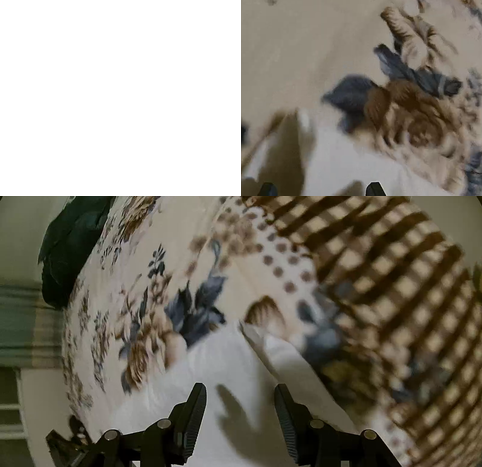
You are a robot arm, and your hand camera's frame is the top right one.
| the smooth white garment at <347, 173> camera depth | 6.0 inches |
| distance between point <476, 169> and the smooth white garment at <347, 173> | 8.7 inches |
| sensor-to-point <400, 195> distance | 6.6 inches |
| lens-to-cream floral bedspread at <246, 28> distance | 5.7 inches |
